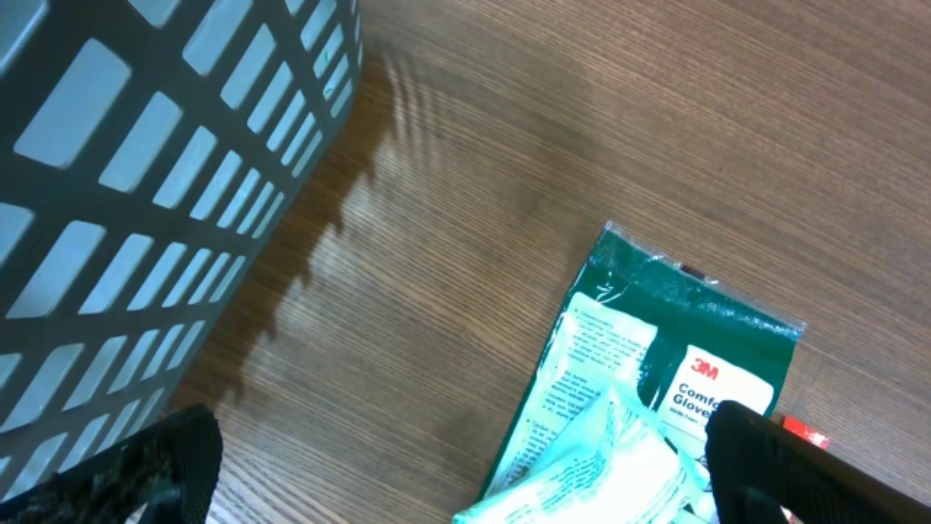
the grey lattice basket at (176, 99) lateral side vs the fingertips ... Left.
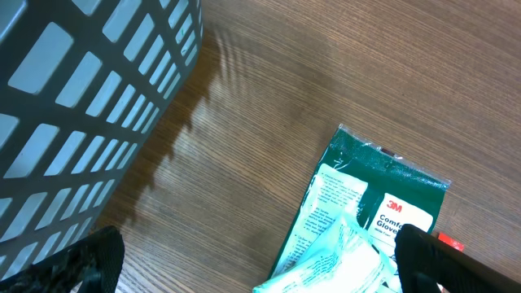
the grey lattice basket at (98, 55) lateral side vs the fingertips ... Left.
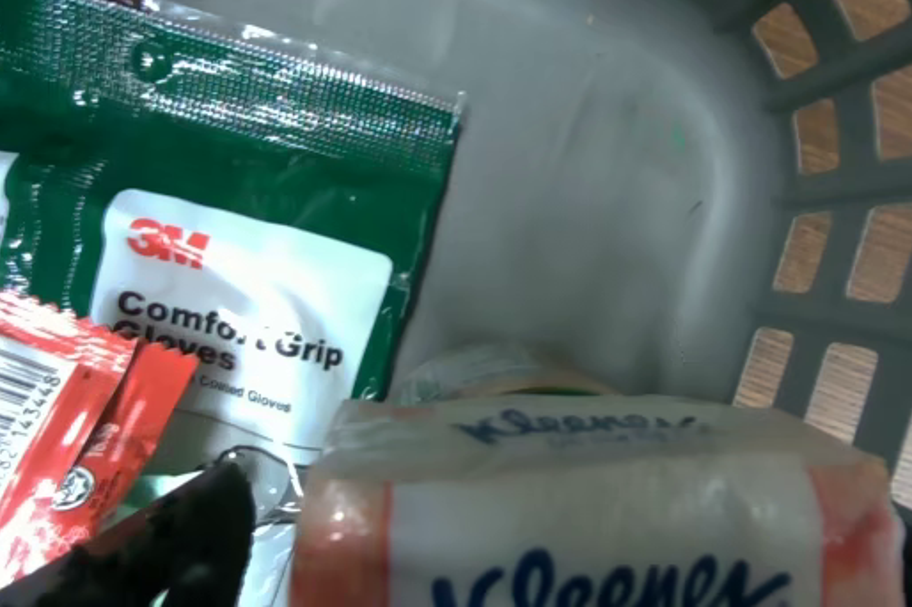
the barcode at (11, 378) lateral side vs the fingertips ... Left.
